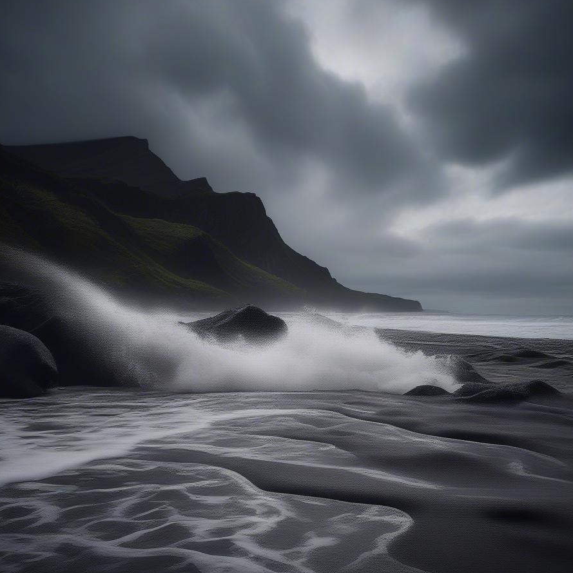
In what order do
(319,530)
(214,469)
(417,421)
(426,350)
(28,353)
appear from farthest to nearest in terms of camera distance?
(426,350) → (28,353) → (417,421) → (214,469) → (319,530)

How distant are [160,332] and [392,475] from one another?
6.99 metres

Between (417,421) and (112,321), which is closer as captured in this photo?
(417,421)

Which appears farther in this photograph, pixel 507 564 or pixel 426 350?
pixel 426 350

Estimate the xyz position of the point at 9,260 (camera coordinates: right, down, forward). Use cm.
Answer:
(-3121, -300, 4943)

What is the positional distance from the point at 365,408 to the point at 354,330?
7.60 m

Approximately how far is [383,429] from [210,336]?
6141mm

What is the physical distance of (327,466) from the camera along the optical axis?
334 cm

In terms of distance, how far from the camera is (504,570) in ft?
6.29

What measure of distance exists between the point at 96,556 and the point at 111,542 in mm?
133

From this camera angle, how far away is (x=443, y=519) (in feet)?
7.91

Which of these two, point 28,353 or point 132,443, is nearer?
point 132,443

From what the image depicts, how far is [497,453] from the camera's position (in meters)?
3.75

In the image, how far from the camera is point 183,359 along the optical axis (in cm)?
865

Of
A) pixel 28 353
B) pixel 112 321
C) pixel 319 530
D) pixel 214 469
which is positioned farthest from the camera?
pixel 112 321

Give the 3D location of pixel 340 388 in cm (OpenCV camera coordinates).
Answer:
(100, 187, 804)

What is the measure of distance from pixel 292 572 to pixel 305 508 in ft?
2.17

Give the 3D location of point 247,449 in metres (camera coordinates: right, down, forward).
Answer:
(-0.34, 1.42, 3.84)

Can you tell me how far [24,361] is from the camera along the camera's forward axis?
7.15 m

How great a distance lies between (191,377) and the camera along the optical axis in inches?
325

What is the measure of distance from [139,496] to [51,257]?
80.4 metres

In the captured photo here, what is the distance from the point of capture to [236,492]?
2866 mm

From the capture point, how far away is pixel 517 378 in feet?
30.7
